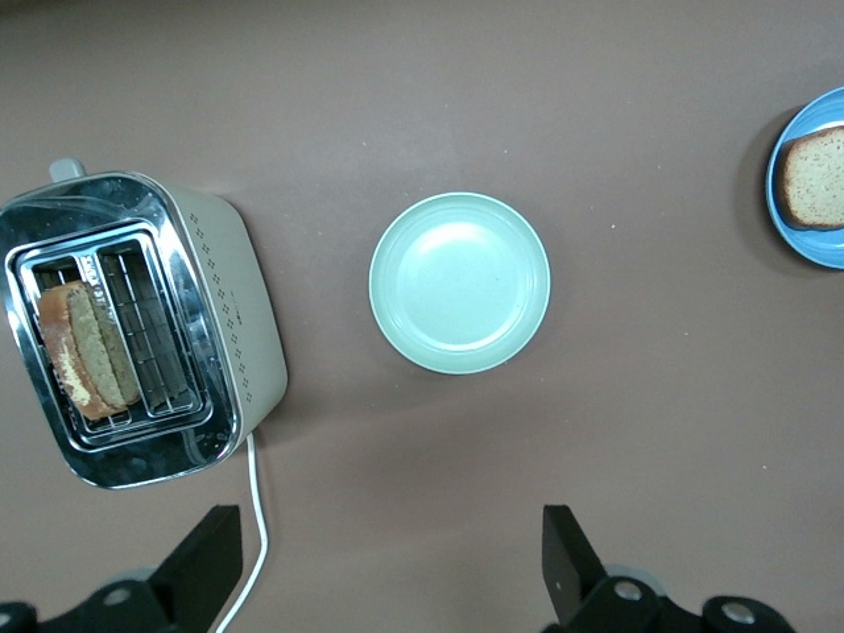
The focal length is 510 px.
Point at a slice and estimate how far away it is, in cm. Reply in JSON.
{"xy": [83, 342], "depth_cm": 36.4}
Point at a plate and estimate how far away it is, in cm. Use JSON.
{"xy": [458, 273], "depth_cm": 57.5}
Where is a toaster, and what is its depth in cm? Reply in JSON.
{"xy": [162, 251], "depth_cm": 39.2}
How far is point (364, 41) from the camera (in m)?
0.55
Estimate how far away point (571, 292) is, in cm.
58.9
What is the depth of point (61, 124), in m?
0.55
